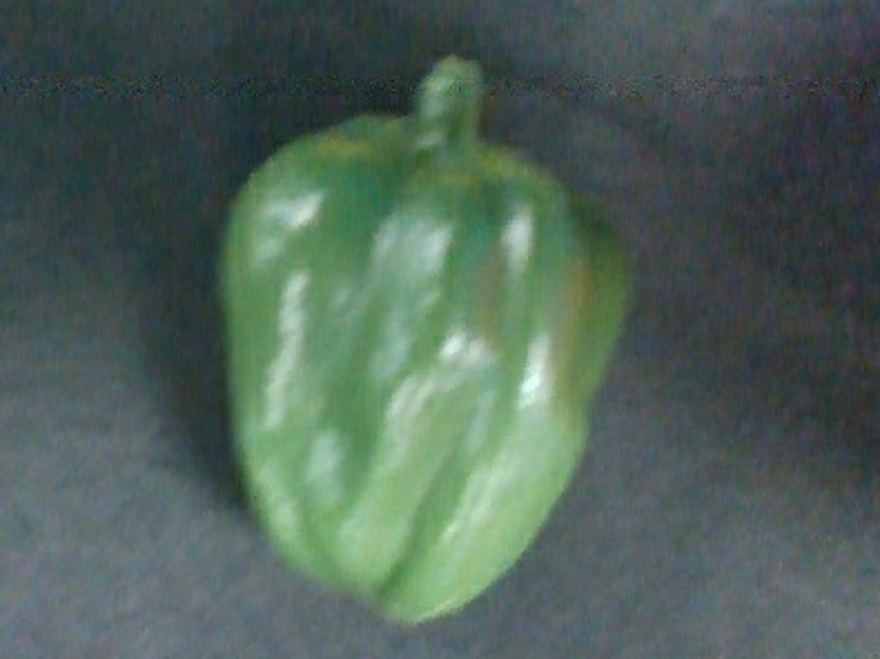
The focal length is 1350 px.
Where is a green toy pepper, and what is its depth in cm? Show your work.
Position in the image: (426, 292)
Edge pixels: (262, 167), (546, 513)
Size in pixels = √((546 − 262)² + (513 − 167)²) = 448 px
Physical size ≈ 5.2 cm
Depth = focal length × physical size / size in pixels = 1350 × 5.2 / 448 = 15.7 cm
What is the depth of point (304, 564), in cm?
16.5
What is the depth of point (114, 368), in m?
0.190
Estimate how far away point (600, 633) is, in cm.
18.9
